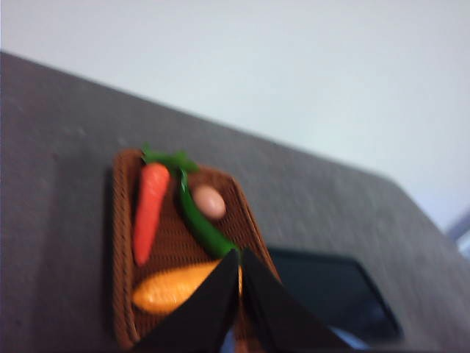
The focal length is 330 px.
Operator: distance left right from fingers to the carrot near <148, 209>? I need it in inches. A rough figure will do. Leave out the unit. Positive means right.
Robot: -5
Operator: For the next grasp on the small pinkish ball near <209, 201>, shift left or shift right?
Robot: left
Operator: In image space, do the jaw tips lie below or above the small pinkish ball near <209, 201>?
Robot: below
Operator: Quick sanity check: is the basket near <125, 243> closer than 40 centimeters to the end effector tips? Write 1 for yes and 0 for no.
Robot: 1
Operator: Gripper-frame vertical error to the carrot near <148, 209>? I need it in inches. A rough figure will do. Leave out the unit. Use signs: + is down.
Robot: 5
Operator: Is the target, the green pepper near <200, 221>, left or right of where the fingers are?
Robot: left
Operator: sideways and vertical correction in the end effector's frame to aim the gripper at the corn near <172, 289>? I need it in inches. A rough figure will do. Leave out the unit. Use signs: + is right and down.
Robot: [-3, 6]
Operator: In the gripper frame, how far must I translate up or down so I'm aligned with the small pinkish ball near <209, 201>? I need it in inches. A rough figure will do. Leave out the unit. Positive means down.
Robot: 5
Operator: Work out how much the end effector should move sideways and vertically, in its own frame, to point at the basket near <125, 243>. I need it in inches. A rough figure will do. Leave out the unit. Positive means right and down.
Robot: [-5, 4]
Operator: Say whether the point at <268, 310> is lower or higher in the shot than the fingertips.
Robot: lower
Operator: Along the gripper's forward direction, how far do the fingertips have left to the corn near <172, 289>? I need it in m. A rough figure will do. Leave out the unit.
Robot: 0.17
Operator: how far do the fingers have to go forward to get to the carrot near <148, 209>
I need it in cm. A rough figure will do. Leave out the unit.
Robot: 27
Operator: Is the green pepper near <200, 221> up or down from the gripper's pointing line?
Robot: down
